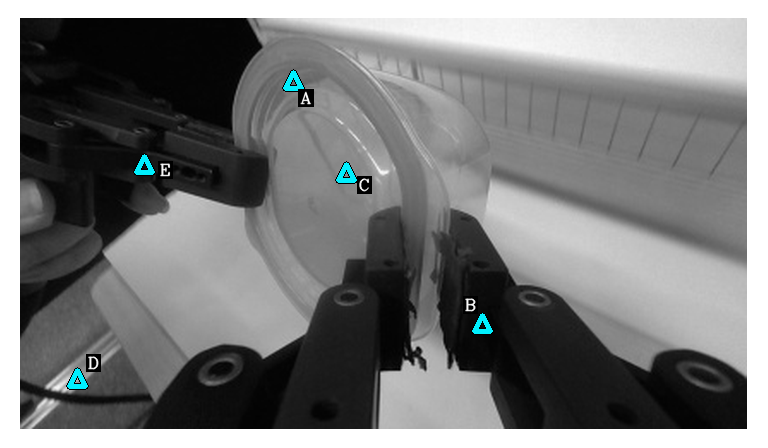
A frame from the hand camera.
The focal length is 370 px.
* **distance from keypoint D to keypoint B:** 168 cm
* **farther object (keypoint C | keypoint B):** Keypoint C
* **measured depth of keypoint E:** 14 cm
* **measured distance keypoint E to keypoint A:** 6 cm
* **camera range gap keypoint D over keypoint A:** 114 cm
